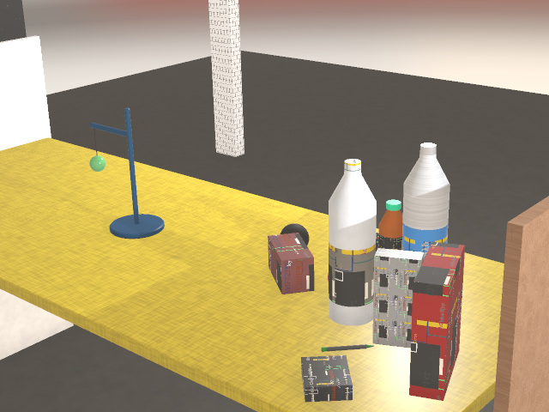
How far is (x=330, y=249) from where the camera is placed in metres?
1.647

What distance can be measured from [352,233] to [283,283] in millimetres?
249

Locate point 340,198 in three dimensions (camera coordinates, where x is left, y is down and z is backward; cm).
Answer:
(-12.0, -1.3, -160.0)

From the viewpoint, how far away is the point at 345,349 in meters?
1.586

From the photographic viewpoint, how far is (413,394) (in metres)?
1.445

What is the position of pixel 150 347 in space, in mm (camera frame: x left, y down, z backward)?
(226, 257, -1617)

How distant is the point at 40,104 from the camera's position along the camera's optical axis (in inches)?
112.96

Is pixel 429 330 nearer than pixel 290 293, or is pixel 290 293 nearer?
pixel 429 330

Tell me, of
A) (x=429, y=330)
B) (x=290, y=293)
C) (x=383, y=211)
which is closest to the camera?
(x=429, y=330)

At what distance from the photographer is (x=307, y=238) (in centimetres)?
197.2

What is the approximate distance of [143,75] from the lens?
23.051ft

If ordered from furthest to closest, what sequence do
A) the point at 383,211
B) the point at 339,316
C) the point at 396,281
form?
1. the point at 383,211
2. the point at 339,316
3. the point at 396,281

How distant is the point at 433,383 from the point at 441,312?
129 millimetres

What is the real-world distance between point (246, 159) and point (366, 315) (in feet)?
10.900

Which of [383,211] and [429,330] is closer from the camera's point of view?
[429,330]

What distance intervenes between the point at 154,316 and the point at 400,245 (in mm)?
516

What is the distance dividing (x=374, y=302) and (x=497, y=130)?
4.012m

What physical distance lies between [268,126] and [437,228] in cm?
391.3

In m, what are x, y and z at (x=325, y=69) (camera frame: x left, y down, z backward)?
(-0.408, -1.093, -7.098)

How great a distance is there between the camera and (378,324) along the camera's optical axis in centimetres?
159.1

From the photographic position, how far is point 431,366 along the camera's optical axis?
141.5 cm

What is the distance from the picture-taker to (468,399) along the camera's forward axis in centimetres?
143.3

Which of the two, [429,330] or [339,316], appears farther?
[339,316]
